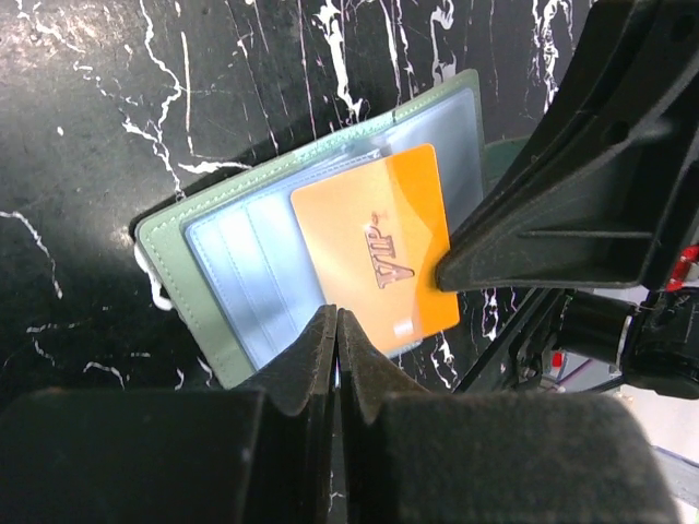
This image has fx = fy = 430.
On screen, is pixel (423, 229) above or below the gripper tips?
Above
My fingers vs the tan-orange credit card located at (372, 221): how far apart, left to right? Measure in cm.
Right: 1.3 cm
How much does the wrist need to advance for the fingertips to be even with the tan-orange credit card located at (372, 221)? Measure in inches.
Approx. 1.2 in
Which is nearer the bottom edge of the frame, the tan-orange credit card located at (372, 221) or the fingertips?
The fingertips
